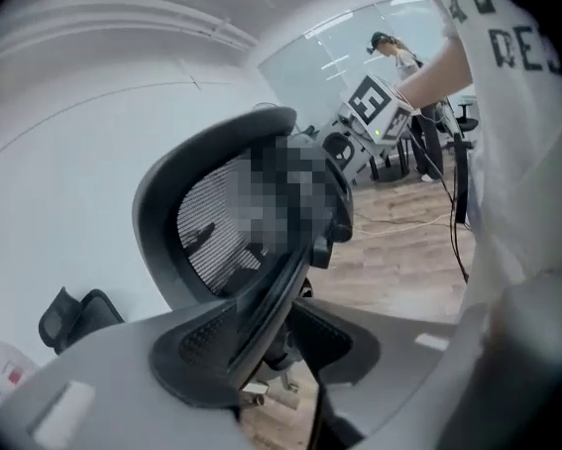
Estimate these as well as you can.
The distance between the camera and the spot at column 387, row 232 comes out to 1.3 m.
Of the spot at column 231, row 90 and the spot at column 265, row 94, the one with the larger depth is the spot at column 265, row 94.
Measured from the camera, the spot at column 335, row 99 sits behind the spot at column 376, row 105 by 1.8 m.
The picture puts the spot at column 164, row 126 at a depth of 0.9 m.
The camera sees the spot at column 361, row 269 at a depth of 1.2 m.
